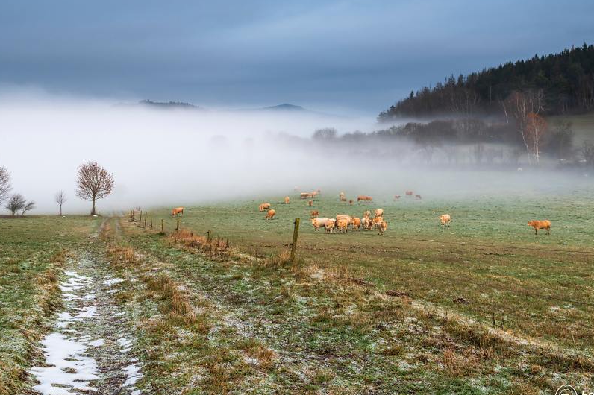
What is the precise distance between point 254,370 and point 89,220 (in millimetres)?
72848

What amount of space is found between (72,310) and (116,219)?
61.0m

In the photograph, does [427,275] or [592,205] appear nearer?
[427,275]

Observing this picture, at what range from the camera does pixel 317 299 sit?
1643 cm

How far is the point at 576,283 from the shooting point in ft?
73.2

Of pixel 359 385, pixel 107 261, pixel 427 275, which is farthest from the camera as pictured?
pixel 107 261

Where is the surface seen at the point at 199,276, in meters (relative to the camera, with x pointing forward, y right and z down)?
(20.97, -5.22, 4.27)

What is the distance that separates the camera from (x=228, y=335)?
12.7 m

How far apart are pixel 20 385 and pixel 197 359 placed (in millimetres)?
4094

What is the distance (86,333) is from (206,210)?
64474 mm

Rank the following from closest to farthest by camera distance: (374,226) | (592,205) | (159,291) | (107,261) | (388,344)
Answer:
(388,344)
(159,291)
(107,261)
(374,226)
(592,205)

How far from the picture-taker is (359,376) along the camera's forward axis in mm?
9978

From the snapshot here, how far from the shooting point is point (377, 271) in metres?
23.4

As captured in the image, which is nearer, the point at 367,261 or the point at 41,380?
the point at 41,380

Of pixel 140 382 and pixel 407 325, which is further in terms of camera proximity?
pixel 407 325

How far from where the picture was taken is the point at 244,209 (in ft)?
246

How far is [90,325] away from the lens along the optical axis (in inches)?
569

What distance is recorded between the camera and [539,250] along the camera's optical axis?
3484 cm

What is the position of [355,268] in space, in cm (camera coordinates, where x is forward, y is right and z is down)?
(2401, 355, 435)

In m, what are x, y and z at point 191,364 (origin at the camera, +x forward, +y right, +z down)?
(10.52, -2.84, 4.48)

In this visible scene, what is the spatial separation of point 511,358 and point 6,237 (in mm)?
42379

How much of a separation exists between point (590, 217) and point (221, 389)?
65.5 meters

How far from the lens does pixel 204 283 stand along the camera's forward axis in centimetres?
1971
